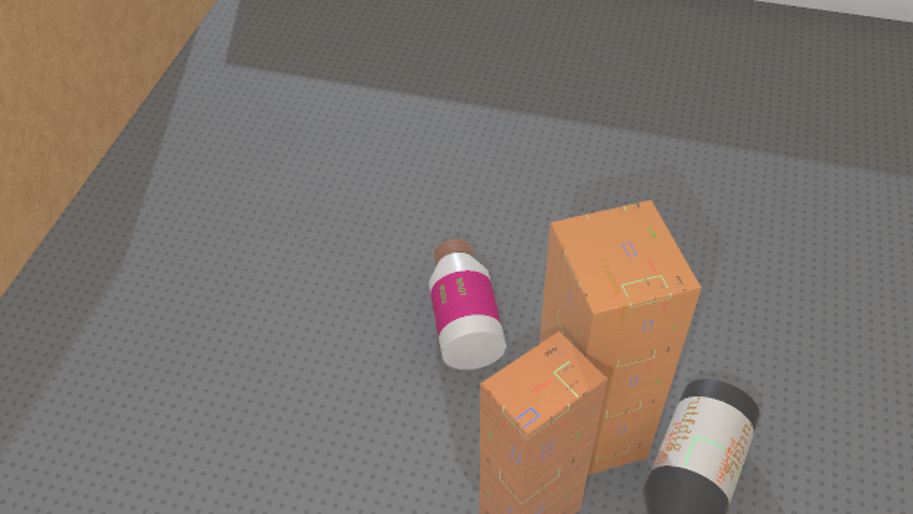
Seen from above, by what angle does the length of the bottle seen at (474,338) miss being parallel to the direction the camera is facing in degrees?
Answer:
8°.
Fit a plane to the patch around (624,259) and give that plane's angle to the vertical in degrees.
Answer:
90°.
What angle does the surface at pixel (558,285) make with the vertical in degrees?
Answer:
0°.
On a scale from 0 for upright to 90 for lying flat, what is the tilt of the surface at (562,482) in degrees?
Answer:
0°.
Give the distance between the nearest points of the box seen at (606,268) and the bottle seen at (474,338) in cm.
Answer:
3.7 cm.
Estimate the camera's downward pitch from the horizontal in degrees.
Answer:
50°.
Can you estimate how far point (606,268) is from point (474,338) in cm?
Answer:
17.6 cm.
